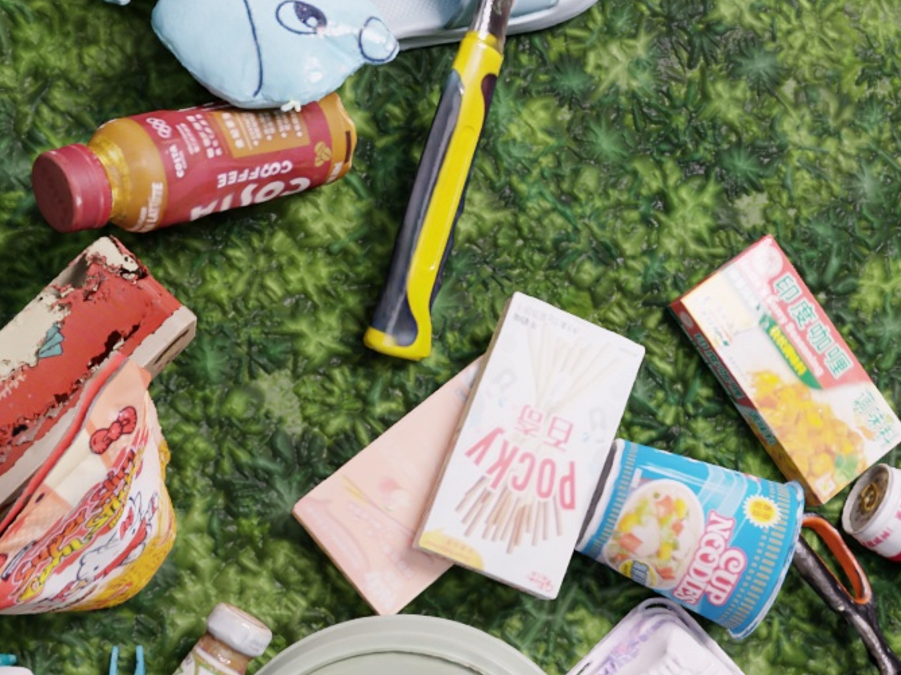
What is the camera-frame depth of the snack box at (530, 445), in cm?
70.3
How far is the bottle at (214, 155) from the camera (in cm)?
65.1
